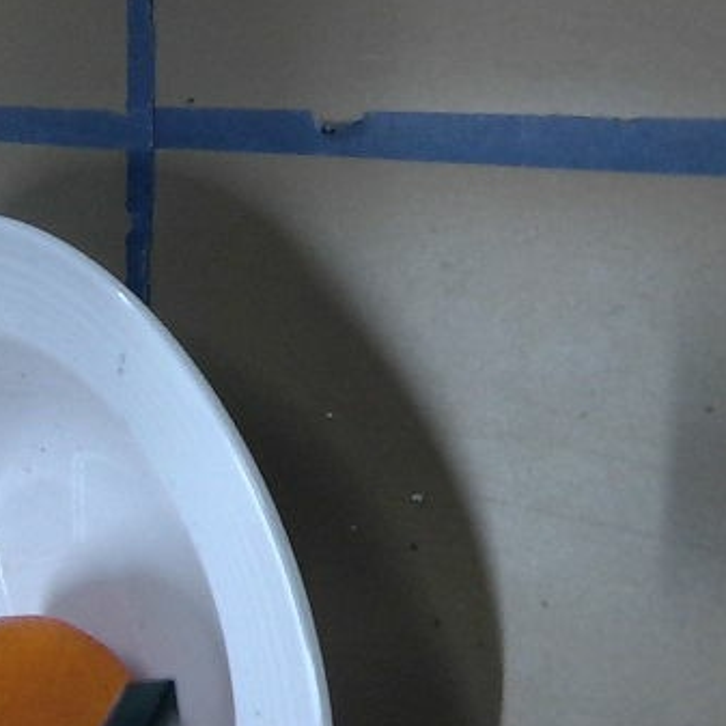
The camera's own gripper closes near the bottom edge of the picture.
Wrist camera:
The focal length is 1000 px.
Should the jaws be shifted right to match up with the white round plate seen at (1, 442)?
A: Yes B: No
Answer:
B: No
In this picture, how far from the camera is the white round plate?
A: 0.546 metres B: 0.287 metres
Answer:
B: 0.287 metres
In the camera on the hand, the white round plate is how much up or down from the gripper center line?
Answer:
0.013 metres up
